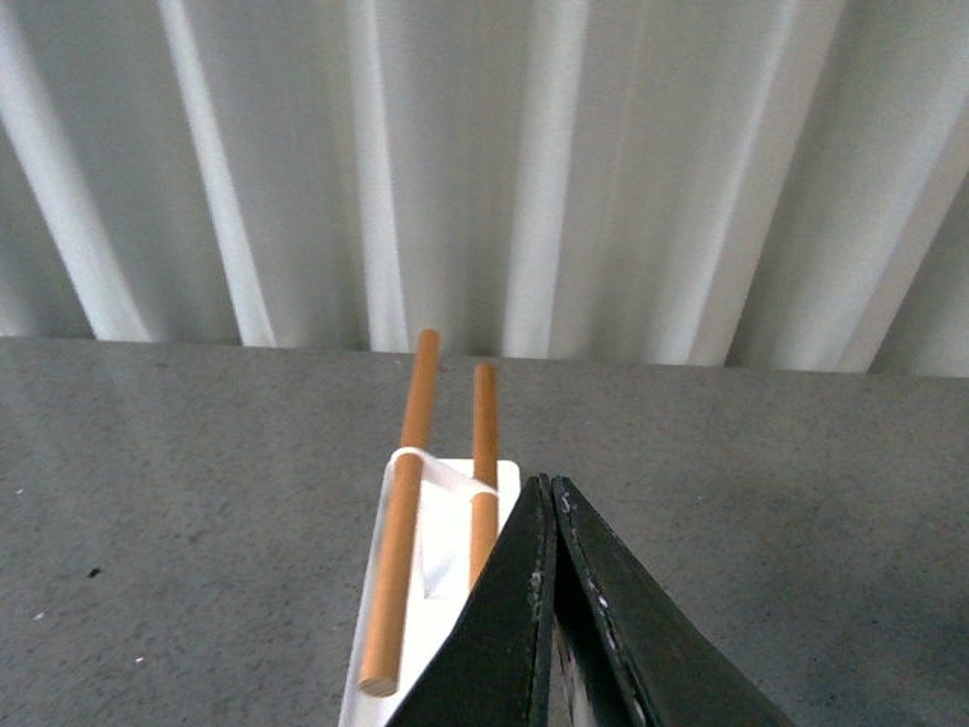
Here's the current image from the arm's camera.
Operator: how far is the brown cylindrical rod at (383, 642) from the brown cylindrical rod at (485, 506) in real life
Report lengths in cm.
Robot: About 10.1 cm.
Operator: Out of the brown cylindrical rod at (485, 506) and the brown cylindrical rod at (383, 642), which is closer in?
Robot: The brown cylindrical rod at (383, 642).
